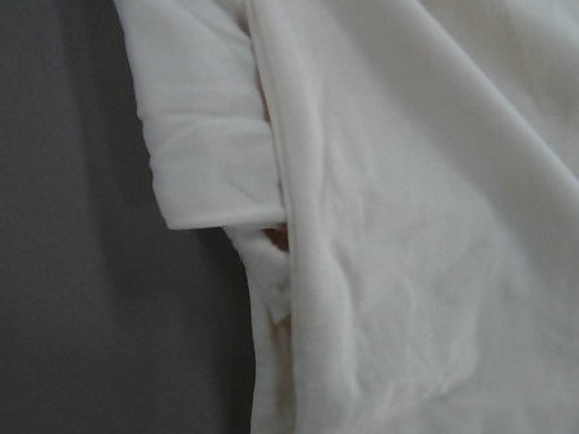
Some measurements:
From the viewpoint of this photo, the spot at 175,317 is 189 mm away.
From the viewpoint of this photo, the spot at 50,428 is 176 mm away.
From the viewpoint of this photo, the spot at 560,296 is 226 mm away.
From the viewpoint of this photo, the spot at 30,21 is 188 mm away.
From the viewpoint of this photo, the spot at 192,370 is 189 mm away.
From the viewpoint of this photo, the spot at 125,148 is 191 mm away.
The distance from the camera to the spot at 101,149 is 188 mm.
